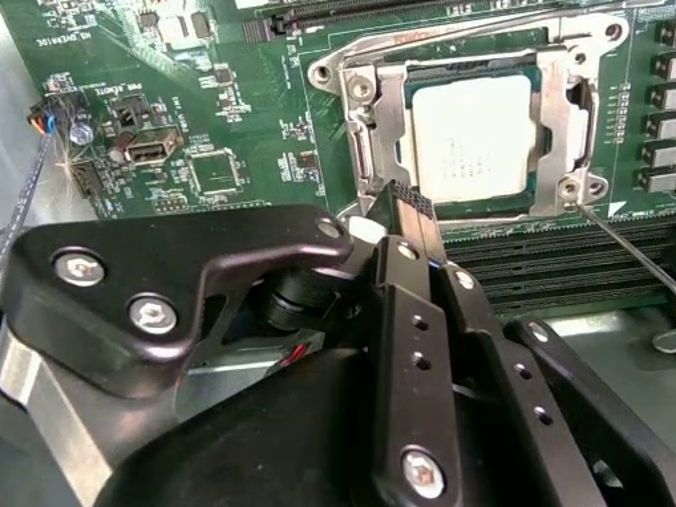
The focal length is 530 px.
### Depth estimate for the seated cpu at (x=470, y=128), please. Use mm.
Approx. 173mm

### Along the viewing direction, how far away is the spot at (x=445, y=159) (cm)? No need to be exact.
Approx. 18cm

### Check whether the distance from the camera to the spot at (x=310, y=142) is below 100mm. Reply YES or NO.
NO

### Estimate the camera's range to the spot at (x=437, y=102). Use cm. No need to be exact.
Approx. 17cm

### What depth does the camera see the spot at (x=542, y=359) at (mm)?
Approx. 109mm

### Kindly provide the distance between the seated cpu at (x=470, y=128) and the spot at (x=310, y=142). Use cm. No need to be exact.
Approx. 6cm

